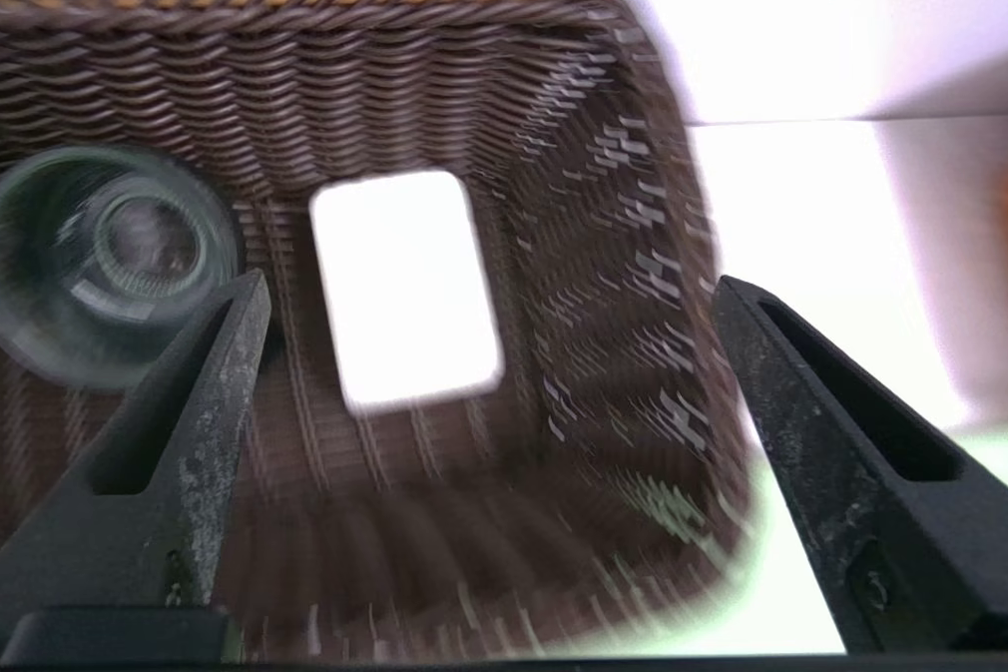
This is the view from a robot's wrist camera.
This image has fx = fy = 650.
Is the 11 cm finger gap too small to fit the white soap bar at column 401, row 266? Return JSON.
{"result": false}
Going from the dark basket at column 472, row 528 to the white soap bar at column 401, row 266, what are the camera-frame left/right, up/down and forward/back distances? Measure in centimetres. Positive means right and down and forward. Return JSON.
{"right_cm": -2.8, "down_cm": -9.5, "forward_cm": 6.2}
